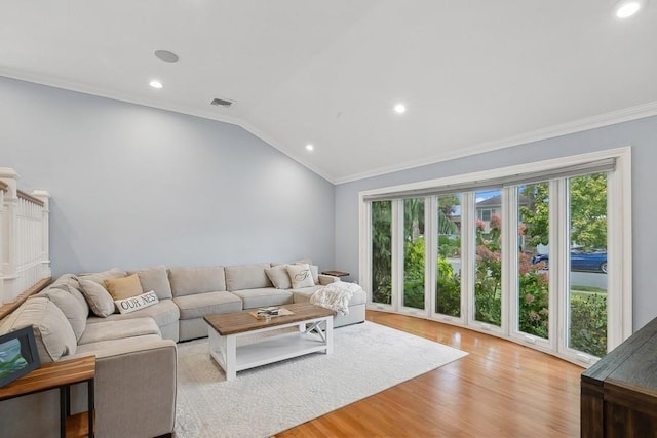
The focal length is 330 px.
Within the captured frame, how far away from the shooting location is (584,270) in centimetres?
332

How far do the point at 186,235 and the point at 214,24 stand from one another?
117 inches

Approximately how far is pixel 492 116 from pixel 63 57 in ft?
15.2

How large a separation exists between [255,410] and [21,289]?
220cm

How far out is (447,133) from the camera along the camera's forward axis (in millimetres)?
4051

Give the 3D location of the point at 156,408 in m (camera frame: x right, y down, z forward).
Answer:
(-1.07, 1.19, 2.03)

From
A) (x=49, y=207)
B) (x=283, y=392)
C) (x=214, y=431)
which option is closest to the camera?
(x=214, y=431)

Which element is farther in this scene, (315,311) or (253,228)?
(253,228)

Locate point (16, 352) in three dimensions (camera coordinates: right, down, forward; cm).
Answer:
(-156, 67, 163)

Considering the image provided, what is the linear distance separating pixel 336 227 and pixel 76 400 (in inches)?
192

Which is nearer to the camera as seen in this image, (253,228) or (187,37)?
(187,37)

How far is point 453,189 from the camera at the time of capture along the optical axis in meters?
4.43

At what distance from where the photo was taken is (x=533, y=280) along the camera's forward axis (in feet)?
12.4

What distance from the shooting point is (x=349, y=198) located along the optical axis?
6.15 m

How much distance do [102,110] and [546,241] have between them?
5667 millimetres

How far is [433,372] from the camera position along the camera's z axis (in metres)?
3.06

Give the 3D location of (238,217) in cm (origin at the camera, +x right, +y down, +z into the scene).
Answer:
(-146, -2, 528)

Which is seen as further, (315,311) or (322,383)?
(315,311)

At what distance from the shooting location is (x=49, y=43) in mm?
3191

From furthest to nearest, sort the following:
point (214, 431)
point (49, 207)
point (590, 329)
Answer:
point (49, 207) > point (590, 329) > point (214, 431)

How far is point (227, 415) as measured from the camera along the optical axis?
2.33 m

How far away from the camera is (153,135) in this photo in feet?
15.0

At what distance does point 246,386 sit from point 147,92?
12.6 feet
